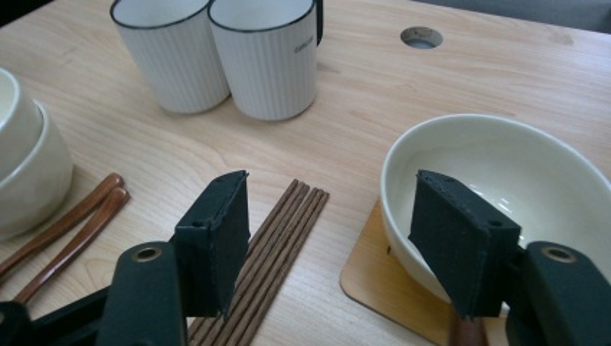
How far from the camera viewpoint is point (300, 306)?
0.665 feet

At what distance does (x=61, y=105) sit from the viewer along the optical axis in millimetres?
339

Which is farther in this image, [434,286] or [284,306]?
[284,306]

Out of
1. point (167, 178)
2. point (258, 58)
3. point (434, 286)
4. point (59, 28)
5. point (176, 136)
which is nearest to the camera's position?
point (434, 286)

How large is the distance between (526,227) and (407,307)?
0.10m

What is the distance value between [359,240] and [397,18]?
0.32m

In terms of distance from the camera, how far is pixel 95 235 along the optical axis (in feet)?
0.79

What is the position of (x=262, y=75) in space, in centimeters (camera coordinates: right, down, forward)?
(-3.4, -7.9, 25.6)

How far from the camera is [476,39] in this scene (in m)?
0.37

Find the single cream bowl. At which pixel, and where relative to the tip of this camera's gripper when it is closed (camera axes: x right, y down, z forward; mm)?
(505, 180), offset (128, -1, 100)

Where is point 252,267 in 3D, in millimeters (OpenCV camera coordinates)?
(-36, 65, 216)

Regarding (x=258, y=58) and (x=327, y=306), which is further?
(x=258, y=58)

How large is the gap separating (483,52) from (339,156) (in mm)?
224

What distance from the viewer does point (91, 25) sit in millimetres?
440

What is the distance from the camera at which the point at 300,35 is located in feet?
0.79

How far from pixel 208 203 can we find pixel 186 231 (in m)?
0.01

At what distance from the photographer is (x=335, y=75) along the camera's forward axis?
0.34 metres

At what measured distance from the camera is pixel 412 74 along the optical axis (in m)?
0.34
